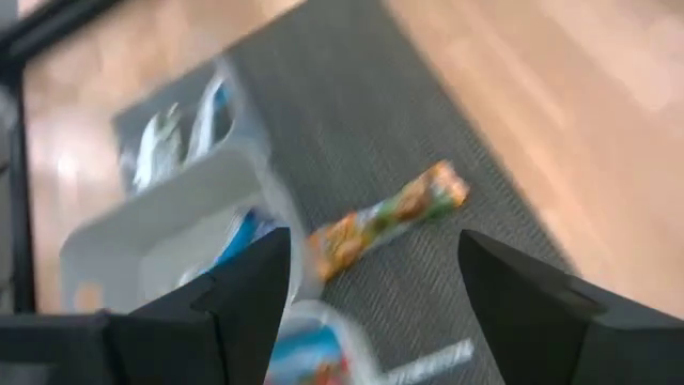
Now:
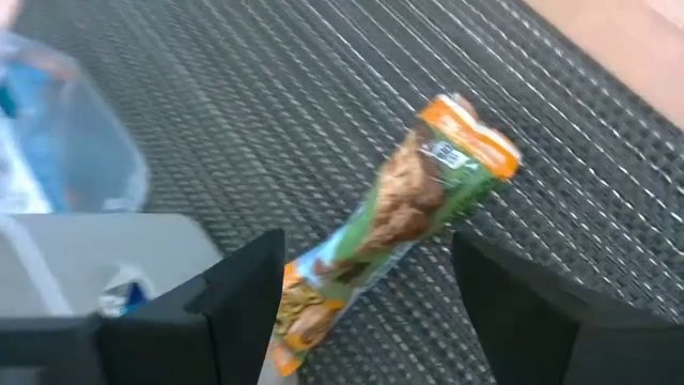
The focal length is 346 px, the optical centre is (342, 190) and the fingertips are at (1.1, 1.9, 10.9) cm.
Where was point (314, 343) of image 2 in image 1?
[346, 263]
